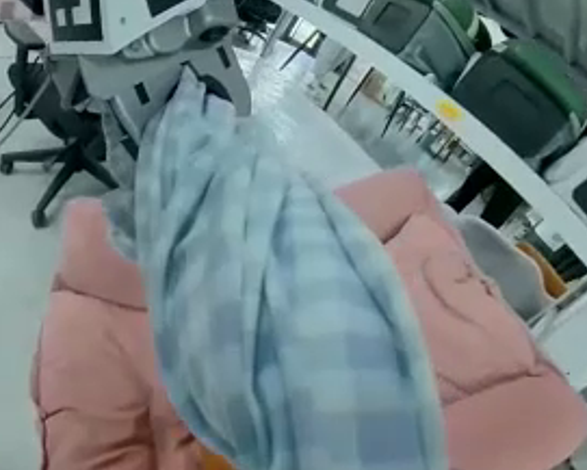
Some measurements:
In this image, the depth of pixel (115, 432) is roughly 17.8 inches.
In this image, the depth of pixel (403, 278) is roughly 22.9 inches.
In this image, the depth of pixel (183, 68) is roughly 7.8 inches.
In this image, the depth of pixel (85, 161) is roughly 48.6 inches.
